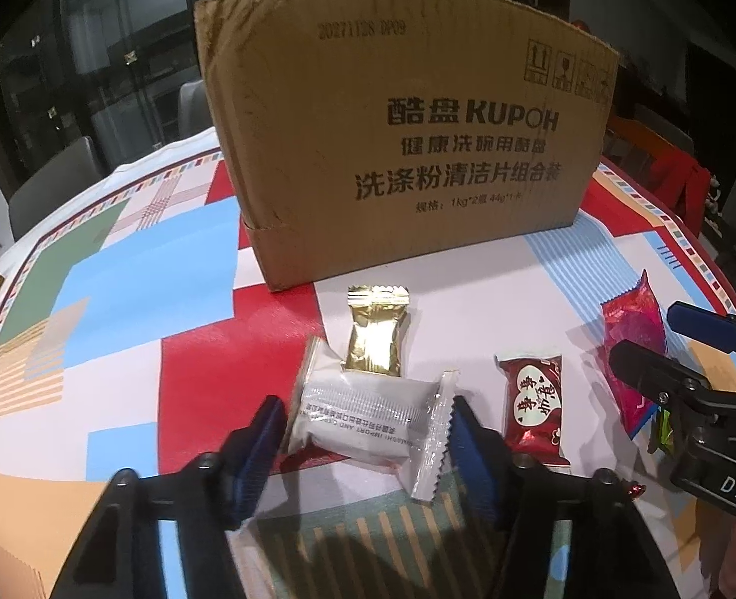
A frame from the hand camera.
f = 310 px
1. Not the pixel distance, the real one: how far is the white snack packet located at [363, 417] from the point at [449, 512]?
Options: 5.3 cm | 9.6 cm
5.3 cm
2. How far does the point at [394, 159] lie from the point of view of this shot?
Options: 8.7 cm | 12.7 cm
12.7 cm
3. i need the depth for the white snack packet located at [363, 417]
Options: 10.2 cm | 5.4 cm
10.2 cm
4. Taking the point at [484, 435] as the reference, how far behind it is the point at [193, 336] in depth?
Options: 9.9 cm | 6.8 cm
6.8 cm
